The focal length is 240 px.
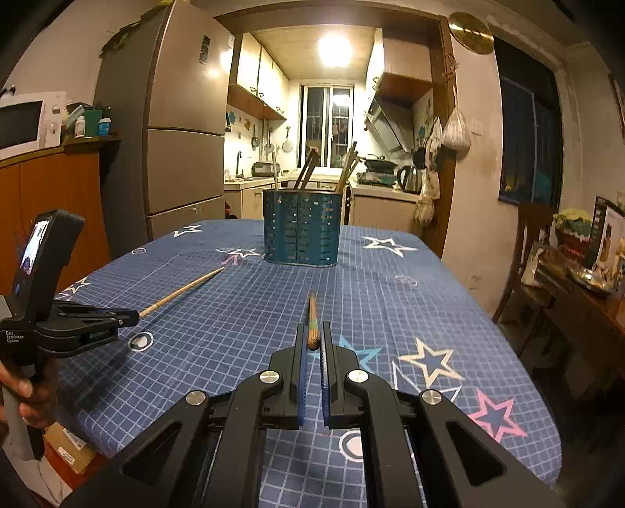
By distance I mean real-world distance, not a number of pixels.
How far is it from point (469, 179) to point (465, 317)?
1240mm

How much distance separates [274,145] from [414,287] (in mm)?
3312

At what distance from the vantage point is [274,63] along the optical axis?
2.08m

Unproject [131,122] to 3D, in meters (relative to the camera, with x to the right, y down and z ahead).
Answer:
(-0.735, -0.587, 0.642)

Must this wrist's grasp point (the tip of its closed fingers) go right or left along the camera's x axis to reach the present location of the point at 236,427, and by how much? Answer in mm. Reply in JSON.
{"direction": "left", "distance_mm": 22}

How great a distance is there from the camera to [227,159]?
231.0 centimetres

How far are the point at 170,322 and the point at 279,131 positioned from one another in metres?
3.48

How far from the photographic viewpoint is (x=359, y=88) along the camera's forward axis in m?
2.75

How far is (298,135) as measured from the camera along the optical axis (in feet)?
10.31

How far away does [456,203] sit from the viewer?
1.19 metres

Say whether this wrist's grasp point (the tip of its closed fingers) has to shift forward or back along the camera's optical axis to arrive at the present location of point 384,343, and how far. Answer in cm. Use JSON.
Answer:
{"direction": "forward", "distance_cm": 12.4}

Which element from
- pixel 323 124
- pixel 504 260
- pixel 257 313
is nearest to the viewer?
pixel 257 313

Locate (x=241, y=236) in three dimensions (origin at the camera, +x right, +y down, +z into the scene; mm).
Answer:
(-190, -80, 629)

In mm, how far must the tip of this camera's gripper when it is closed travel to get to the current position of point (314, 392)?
96

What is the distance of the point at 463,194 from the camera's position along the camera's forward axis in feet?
3.83

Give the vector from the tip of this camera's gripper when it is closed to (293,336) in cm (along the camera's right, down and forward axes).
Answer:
(-2.1, 4.3, 13.7)

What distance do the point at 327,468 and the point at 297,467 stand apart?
0.02m

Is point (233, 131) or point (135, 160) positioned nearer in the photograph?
point (135, 160)

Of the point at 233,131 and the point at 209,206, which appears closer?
the point at 209,206

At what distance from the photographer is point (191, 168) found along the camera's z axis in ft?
3.10

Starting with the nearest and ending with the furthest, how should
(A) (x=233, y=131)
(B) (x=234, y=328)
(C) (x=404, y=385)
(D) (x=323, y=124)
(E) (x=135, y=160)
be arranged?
(C) (x=404, y=385)
(B) (x=234, y=328)
(E) (x=135, y=160)
(A) (x=233, y=131)
(D) (x=323, y=124)

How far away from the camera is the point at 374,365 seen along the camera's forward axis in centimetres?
22.3

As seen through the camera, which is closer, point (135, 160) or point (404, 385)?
point (404, 385)

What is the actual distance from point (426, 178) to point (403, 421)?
153.9 cm

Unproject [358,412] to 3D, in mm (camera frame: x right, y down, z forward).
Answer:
(15, 47, 67)

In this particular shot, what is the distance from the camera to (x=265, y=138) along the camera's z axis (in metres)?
3.10

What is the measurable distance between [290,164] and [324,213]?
3.20 metres
